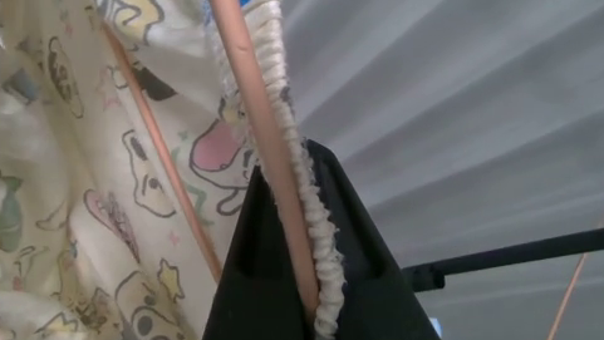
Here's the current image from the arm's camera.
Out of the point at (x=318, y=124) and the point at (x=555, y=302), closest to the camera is the point at (x=555, y=302).
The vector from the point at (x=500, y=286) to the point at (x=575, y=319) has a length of 186 millimetres.
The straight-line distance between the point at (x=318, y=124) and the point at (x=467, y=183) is 506 millimetres.
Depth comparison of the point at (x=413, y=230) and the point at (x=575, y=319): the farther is the point at (x=413, y=230).
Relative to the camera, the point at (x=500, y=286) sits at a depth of 1257 millimetres.
